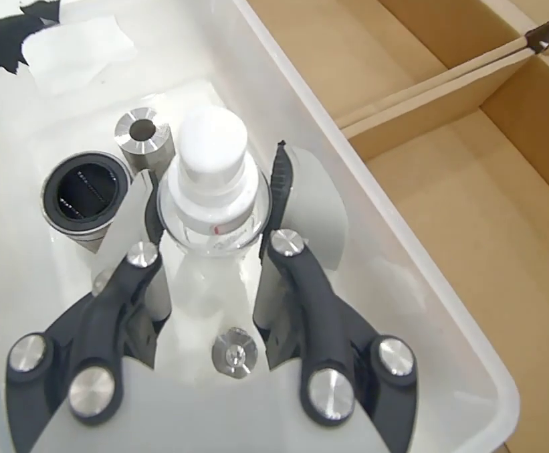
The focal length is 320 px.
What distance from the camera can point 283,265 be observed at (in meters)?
0.088

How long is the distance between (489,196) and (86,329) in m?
0.310

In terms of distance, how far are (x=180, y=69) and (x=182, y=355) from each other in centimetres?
22.1

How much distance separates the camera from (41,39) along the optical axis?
0.167 metres

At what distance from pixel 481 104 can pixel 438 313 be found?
0.244m

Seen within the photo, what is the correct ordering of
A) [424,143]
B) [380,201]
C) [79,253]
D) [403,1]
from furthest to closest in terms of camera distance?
[403,1], [424,143], [79,253], [380,201]

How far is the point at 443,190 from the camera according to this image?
0.913 ft

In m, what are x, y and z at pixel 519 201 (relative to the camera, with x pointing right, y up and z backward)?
(0.203, 0.021, -0.287)

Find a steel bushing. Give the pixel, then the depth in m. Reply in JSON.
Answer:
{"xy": [143, 140], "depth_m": 0.203}

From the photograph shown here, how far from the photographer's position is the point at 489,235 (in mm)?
274

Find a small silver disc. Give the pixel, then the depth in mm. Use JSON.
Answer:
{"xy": [235, 352], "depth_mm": 190}

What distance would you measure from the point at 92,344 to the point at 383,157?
26.2 centimetres

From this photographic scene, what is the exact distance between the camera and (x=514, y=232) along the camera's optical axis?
0.278 meters

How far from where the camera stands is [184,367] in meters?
0.212

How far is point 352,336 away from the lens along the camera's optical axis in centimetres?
8.3

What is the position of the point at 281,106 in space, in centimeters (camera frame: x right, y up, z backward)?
(0.4, 7.3, -19.1)

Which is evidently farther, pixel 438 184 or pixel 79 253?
pixel 438 184

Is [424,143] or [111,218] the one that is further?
[424,143]

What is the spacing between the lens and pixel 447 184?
0.921ft

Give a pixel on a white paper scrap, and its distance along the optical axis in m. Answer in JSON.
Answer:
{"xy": [79, 53], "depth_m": 0.189}
